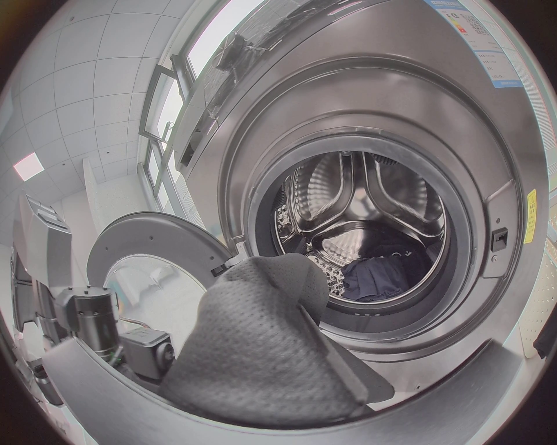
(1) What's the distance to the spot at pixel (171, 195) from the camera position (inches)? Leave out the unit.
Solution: 89
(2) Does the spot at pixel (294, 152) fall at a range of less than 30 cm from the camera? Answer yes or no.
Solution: yes
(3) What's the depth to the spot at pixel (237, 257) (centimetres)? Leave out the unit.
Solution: 30
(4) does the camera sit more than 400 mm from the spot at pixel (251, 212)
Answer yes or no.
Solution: no
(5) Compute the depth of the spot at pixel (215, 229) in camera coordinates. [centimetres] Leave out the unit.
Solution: 33
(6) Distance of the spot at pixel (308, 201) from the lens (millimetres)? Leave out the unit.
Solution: 517
